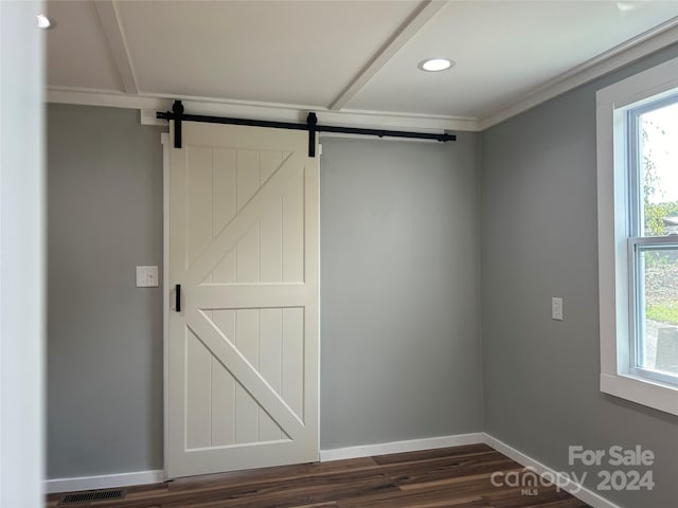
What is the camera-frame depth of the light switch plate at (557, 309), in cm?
290.6
